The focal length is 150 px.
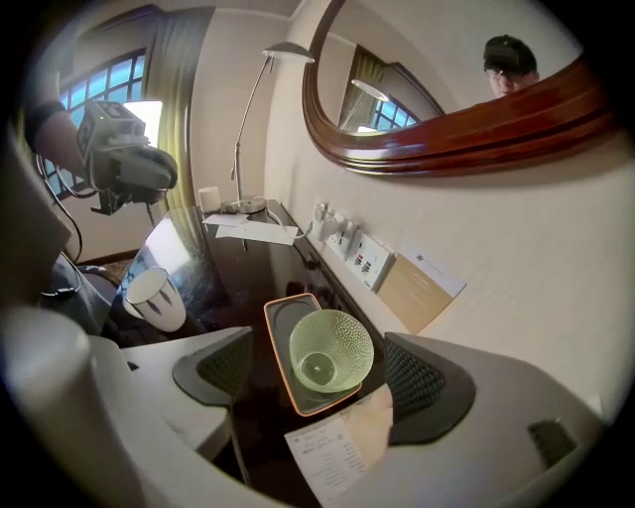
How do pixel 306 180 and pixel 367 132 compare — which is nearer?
pixel 367 132

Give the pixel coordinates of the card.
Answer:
(330, 457)

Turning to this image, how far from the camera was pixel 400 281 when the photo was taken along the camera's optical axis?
0.218 m

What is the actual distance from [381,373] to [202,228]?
638 millimetres

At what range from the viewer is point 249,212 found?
583 mm

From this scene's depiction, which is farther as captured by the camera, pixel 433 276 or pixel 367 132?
pixel 367 132

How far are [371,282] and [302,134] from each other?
55.5cm

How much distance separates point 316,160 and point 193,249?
43.9 cm

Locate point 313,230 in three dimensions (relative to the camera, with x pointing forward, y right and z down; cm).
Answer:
(32.5, -1.6, -5.8)

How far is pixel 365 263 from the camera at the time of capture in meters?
0.276

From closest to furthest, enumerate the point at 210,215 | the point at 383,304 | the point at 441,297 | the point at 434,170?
the point at 434,170 → the point at 441,297 → the point at 383,304 → the point at 210,215

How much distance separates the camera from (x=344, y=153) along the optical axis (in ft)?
0.811

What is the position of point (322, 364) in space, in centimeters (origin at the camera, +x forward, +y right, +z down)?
(18.7, 0.3, 15.4)

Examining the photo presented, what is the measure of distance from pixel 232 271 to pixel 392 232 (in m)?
0.345

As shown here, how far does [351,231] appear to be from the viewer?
296 millimetres

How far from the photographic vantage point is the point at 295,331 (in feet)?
0.432

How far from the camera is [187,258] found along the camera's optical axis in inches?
12.66

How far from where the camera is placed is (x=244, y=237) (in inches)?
17.25
